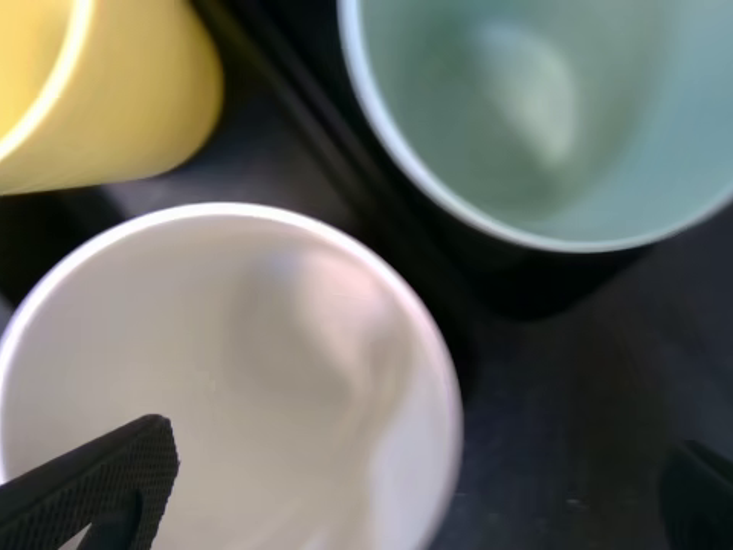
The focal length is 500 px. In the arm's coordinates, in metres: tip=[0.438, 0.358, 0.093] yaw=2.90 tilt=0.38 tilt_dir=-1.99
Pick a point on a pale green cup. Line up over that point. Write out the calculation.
Pale green cup: at (587, 107)
Where the gripper would land: (404, 362)
Error right in the image ≈ 0.055 m
Error up in the image ≈ 0.082 m
Image right, in the arm's axes = (cos(yaw), sin(yaw)) = (cos(2.90), sin(2.90)) = (-0.971, 0.239)
Image up, in the arm's axes = (-sin(yaw), cos(yaw)) = (-0.239, -0.971)
Move = error right × image right + error up × image up = 0.055 × (-0.971, 0.239) + 0.082 × (-0.239, -0.971) = (-0.073, -0.066) m
Goal = tip + move = (0.438, 0.358) + (-0.073, -0.066) = (0.365, 0.292) m
Length of the move = √((-0.073)² + (-0.066)²) = 0.098 m
Lined up to begin with (within 0.02 m)? 0.098 ≥ 0.02, so no
